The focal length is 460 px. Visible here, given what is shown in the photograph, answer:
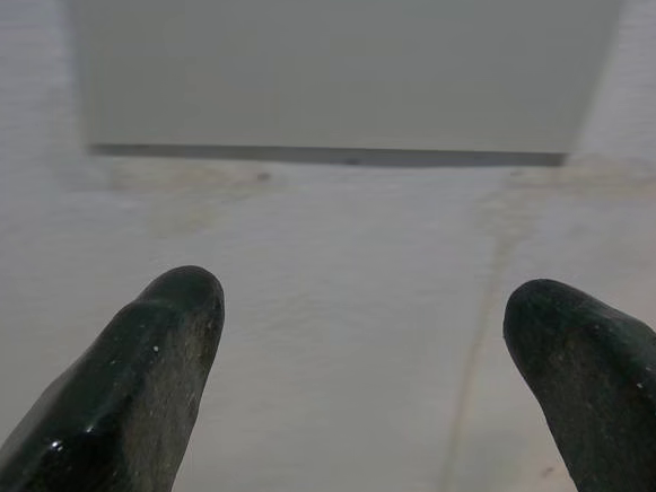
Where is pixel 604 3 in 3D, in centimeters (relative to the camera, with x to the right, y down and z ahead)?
(15.0, -13.2, 24.9)

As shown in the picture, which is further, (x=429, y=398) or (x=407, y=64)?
(x=429, y=398)

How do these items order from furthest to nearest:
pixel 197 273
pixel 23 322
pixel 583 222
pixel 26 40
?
1. pixel 583 222
2. pixel 23 322
3. pixel 26 40
4. pixel 197 273

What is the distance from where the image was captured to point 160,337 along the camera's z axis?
0.229 ft

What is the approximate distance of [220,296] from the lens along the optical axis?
0.098 meters

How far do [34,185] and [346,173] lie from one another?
0.165m

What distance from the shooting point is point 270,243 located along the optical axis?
0.281 m

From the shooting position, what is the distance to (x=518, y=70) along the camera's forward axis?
25.7cm

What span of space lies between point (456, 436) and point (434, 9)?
346 mm

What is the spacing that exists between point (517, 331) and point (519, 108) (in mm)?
213

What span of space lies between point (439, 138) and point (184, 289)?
0.217m

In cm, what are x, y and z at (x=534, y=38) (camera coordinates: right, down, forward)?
(11.3, -11.3, 25.0)

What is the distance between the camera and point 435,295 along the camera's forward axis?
32.8 centimetres

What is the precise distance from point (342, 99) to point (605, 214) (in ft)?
0.698

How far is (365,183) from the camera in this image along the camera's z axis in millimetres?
275

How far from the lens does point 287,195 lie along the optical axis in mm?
269

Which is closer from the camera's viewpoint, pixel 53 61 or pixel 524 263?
pixel 53 61

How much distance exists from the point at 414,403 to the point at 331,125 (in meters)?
0.244

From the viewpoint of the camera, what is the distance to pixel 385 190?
28.0cm

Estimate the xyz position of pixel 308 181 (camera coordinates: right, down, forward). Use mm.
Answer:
(-11, -37, 267)

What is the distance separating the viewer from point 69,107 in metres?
0.223

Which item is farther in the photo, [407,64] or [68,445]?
[407,64]

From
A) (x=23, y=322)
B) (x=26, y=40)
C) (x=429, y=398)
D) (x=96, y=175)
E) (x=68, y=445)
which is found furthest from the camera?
(x=429, y=398)
